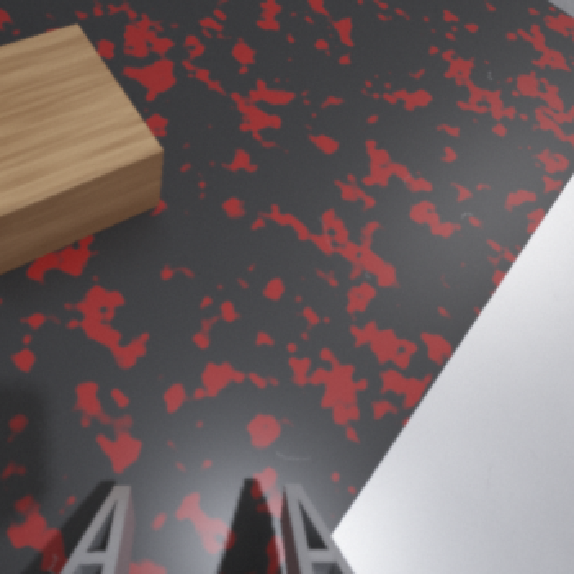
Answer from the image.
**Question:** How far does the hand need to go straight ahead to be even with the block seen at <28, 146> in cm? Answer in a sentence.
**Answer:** Along the tool axis, the block seen at <28, 146> sits beyond the tool tip by 5.9 cm.

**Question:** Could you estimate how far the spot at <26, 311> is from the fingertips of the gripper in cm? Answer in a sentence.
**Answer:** The spot at <26, 311> is located 7.4 cm from the end effector's fingertips.

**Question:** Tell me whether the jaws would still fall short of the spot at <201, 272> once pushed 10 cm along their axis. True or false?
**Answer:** false

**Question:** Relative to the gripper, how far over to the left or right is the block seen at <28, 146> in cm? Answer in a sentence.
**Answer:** I need to move sideways to line up with the block seen at <28, 146>, and the move is 4.6 cm left.

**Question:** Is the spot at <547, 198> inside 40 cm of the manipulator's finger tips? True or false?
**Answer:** true

